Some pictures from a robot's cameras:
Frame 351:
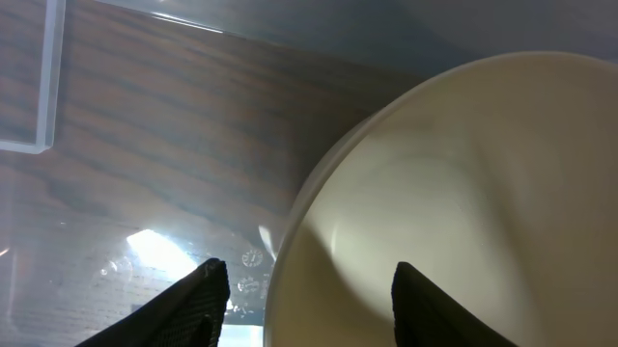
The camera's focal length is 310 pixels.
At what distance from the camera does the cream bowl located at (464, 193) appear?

173 millimeters

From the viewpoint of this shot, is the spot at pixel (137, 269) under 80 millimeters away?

No

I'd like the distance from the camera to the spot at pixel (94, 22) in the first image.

135 millimeters

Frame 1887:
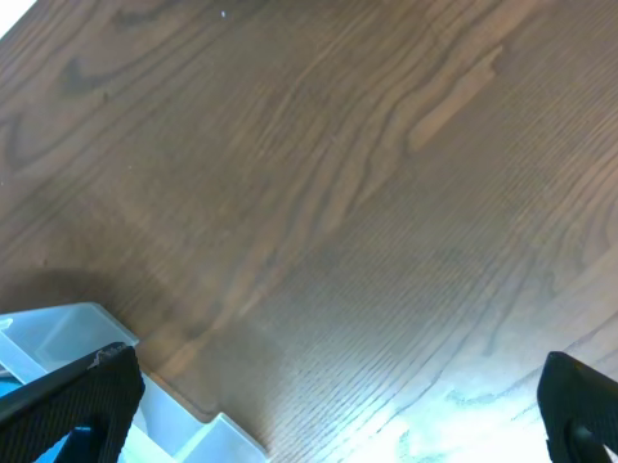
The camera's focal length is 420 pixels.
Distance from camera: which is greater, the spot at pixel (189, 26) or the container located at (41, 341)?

The spot at pixel (189, 26)

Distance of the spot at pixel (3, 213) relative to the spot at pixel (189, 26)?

259 millimeters

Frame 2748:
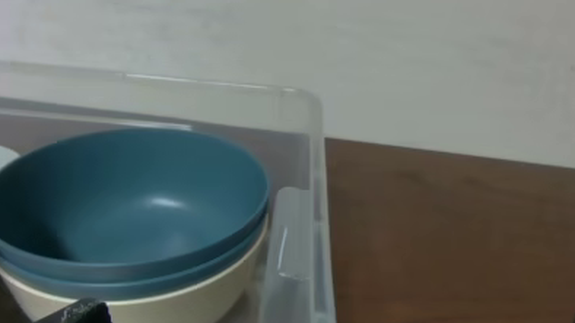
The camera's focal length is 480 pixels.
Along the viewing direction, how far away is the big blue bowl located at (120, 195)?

361 millimeters

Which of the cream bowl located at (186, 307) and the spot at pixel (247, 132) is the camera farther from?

The spot at pixel (247, 132)

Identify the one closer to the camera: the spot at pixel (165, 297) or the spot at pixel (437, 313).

The spot at pixel (165, 297)

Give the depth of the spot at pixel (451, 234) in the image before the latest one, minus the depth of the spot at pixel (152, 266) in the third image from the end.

213 millimeters

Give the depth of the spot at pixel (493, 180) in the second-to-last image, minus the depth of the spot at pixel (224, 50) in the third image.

-241 millimeters

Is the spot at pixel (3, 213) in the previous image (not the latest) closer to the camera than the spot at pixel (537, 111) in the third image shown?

Yes

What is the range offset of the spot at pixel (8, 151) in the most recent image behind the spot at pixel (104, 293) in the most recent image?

149 millimeters

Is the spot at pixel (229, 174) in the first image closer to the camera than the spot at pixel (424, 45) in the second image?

Yes

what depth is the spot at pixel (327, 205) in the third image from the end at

166 millimeters

